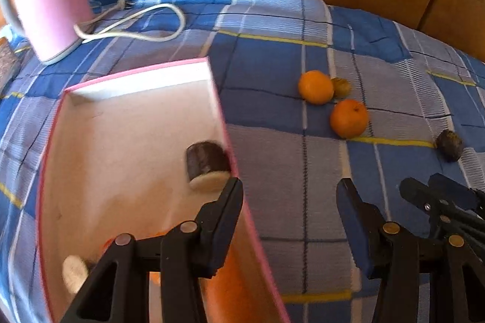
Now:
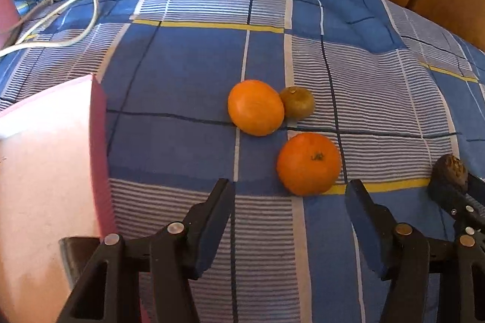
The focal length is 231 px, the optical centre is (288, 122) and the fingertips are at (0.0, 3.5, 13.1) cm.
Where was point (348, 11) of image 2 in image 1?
[370, 33]
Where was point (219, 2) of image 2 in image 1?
[280, 23]
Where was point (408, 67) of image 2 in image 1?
[413, 71]
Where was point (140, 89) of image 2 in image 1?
[233, 74]
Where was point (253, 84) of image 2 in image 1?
[314, 73]
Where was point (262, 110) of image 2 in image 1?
[320, 89]
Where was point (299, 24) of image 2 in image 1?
[337, 41]
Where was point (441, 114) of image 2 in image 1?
[439, 103]
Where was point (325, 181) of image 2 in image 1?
[360, 126]
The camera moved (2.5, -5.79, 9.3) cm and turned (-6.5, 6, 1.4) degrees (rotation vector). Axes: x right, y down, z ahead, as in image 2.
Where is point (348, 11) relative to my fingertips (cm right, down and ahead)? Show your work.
In image 1: (370, 33)
Lens distortion: too large to triangulate
Depth ≈ 26.3 cm
Right of the camera ≈ 7.6 cm
Down from the camera ≈ -14.1 cm
Offset = (right, down, depth) - fingertips = (7.6, -14.1, 26.3) - (0.0, 3.5, 13.1) = (7.6, -17.6, 13.2) cm
Is that point where the fingertips would close? no
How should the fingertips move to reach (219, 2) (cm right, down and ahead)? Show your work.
In image 1: (280, 23)
Lens distortion: too large to triangulate
Depth ≈ 21.7 cm
Right of the camera ≈ -7.5 cm
Down from the camera ≈ -13.0 cm
Offset = (right, down, depth) - fingertips = (-7.5, -13.0, 21.7) - (0.0, 3.5, 13.1) = (-7.5, -16.5, 8.6) cm
Is that point where the fingertips would close? no
